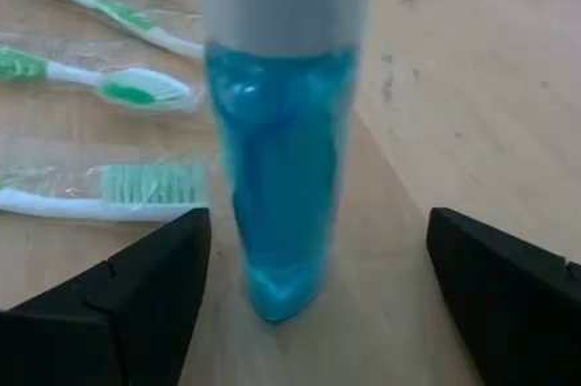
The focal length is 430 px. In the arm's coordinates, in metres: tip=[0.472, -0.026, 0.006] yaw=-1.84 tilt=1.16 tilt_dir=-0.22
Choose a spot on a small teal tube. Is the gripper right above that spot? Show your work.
Small teal tube: pixel (279, 176)
Going straight down, the gripper lands at: (320, 234)
Offset right in the image ≈ -0.006 m
Offset up in the image ≈ -0.021 m (as if seen from straight overhead; perspective puts the point's pixel above the landing spot)
Image right, in the arm's axes = (cos(yaw), sin(yaw)) = (cos(-1.84), sin(-1.84)) = (-0.266, -0.964)
Image up, in the arm's axes = (-sin(yaw), cos(yaw)) = (0.964, -0.266)
Move = offset right × image right + offset up × image up = -0.006 × (-0.266, -0.964) + (-0.021) × (0.964, -0.266) = (-0.019, 0.011) m
Goal = tip + move = (0.472, -0.026) + (-0.019, 0.011) = (0.453, -0.015) m
Distance to move = √((-0.019)² + 0.011²) = 0.022 m
Lined up (within 0.02 m)? 0.022 ≥ 0.02, so no
